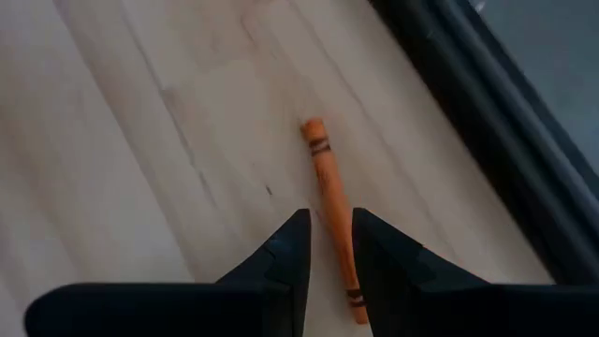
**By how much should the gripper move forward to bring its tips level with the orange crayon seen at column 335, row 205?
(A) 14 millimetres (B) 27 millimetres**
(A) 14 millimetres

